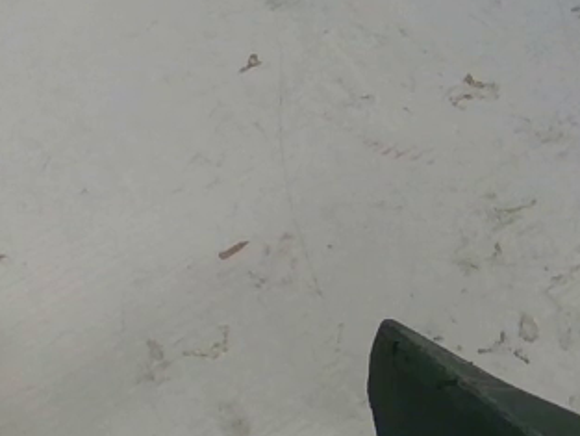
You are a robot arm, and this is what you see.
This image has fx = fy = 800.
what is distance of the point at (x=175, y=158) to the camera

13.4 in.

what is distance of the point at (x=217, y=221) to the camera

12.9 in.

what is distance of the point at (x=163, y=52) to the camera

14.4 in.

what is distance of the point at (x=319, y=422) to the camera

11.4 in.

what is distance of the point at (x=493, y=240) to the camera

12.7 in.

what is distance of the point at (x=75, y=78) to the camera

14.2 in.

